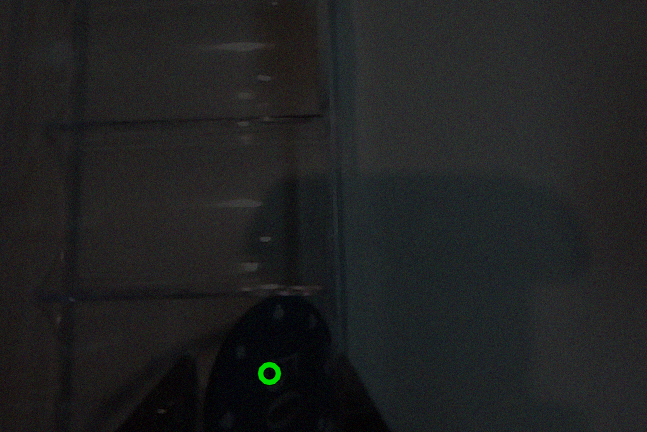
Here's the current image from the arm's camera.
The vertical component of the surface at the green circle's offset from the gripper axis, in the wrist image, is 12 mm down.
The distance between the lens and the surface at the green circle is 106 mm.
